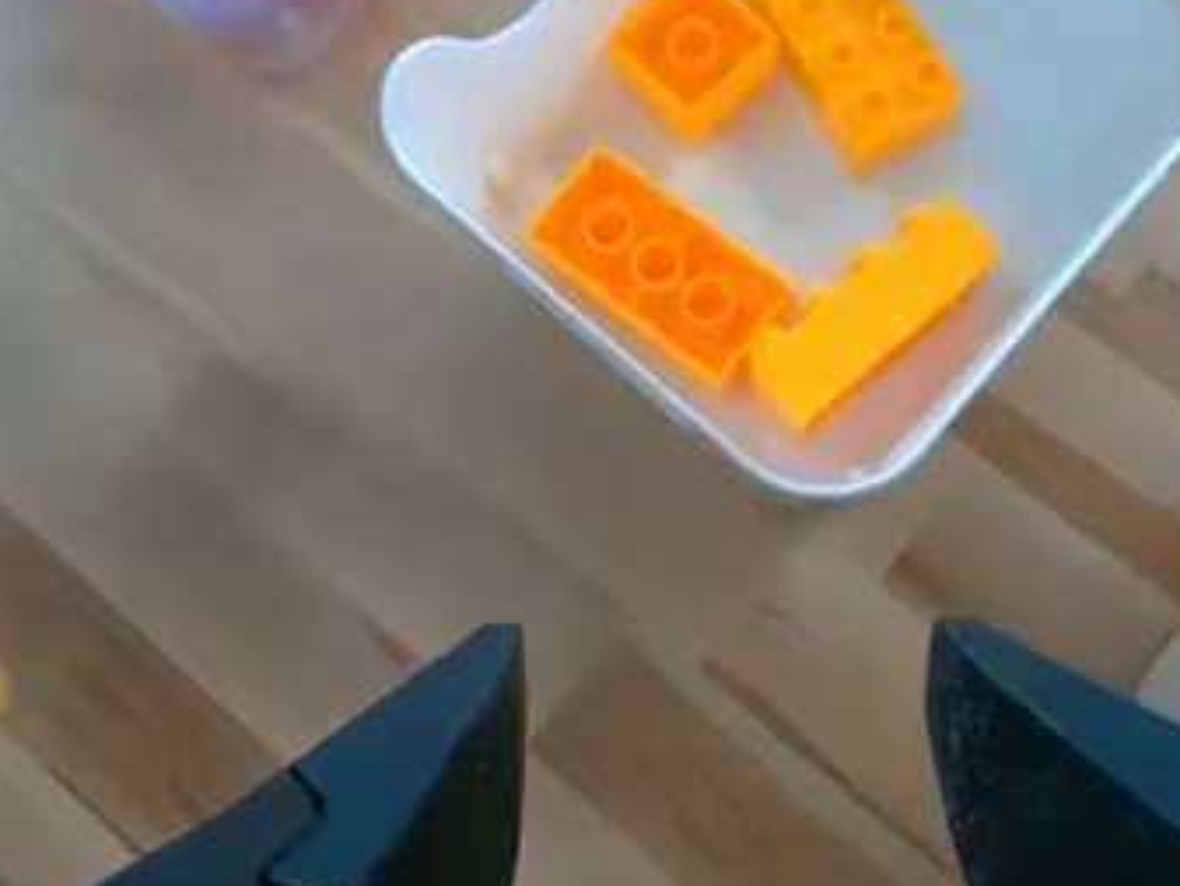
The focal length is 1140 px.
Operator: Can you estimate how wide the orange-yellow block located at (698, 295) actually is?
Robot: Just about 1.3 in.
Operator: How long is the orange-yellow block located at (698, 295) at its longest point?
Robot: Around 2.5 in, longest side.
